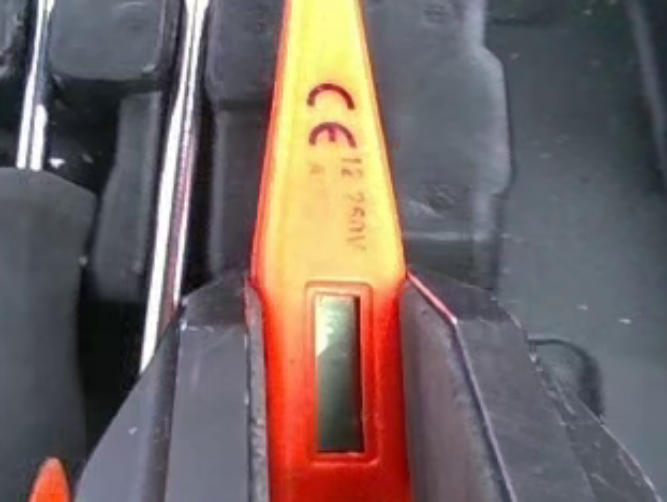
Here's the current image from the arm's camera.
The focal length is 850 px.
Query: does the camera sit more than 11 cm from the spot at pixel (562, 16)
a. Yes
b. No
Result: a. Yes
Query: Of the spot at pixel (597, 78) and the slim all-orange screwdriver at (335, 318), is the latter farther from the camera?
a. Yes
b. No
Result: b. No
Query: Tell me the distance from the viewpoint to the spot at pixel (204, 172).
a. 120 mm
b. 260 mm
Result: a. 120 mm
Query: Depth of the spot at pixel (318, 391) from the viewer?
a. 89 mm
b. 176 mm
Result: a. 89 mm
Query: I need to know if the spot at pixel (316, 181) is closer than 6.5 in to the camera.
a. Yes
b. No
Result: a. Yes
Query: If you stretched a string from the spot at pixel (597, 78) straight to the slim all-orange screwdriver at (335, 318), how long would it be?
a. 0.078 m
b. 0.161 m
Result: a. 0.078 m
